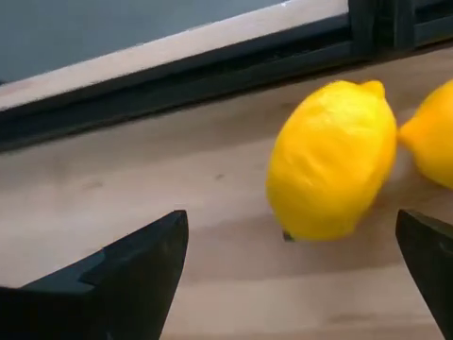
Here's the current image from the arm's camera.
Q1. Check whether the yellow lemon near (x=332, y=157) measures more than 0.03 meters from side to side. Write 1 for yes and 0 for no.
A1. 1

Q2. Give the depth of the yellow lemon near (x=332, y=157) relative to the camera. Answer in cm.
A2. It's about 11.2 centimeters away.

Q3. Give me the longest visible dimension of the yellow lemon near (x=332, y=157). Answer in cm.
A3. Best guess, 7.1 centimeters.

